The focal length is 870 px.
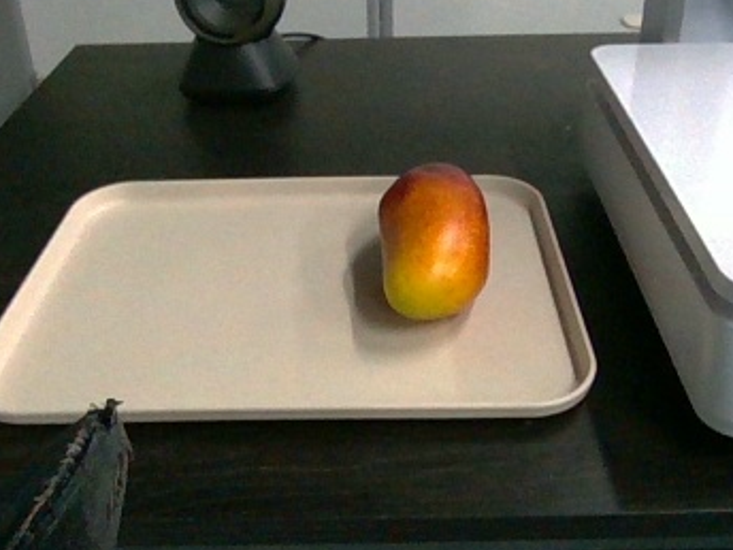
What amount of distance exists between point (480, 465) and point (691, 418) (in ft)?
0.329

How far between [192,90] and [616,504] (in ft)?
1.647

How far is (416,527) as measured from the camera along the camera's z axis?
1.179 feet

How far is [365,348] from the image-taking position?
439 mm

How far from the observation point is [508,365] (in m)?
0.423

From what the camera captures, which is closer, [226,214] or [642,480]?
[642,480]

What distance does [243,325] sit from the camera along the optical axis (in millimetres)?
459

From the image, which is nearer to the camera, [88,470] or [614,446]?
[88,470]

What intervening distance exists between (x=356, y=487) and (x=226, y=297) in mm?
151

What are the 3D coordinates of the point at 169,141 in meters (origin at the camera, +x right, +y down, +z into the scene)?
(-0.150, -0.103, 0.655)

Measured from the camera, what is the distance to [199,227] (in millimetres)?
543

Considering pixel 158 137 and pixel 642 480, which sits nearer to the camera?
pixel 642 480

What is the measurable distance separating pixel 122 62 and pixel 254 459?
0.524 metres

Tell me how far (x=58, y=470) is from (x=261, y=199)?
488 millimetres

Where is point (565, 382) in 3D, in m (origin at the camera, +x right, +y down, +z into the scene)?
(0.095, 0.051, 0.411)

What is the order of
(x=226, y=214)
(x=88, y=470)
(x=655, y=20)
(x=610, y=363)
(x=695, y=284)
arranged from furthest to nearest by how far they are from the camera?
(x=655, y=20) > (x=226, y=214) > (x=610, y=363) > (x=695, y=284) > (x=88, y=470)

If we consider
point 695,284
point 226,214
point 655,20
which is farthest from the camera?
point 655,20

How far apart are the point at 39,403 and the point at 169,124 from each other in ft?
1.049

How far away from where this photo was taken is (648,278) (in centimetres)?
42.3

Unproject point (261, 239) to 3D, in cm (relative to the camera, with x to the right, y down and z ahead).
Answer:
(-6.4, -2.2, 52.7)

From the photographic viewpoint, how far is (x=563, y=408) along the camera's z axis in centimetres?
39.1

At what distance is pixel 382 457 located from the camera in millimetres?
386

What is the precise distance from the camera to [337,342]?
44.3cm
